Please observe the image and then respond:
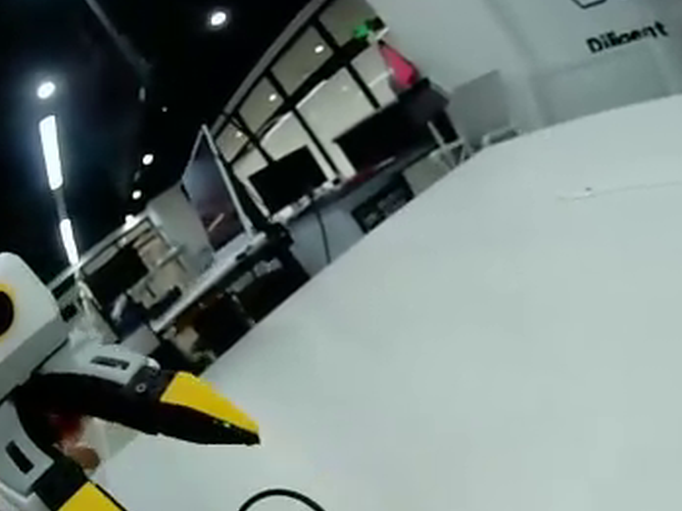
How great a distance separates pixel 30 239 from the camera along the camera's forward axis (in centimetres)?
319.9

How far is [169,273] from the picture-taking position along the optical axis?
12.019 ft

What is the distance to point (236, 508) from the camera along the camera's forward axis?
23.9cm

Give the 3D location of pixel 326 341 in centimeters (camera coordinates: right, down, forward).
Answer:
(-1.5, 8.9, 42.4)

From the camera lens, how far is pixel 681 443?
115 millimetres

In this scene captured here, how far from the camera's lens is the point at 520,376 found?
0.21m

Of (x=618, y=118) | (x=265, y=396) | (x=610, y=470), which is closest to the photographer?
(x=610, y=470)

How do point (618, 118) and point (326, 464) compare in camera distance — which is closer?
point (326, 464)

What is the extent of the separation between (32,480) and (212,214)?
770mm

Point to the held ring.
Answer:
(277, 496)

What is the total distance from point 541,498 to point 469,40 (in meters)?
2.05

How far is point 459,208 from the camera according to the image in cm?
60.2

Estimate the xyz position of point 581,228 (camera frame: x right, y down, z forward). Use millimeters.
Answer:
(220, -36, 339)

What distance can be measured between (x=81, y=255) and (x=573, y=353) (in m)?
4.66

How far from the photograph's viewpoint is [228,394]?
44.2 cm

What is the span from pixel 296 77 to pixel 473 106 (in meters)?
1.88

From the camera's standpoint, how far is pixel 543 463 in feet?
0.50

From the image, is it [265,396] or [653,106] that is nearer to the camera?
[265,396]
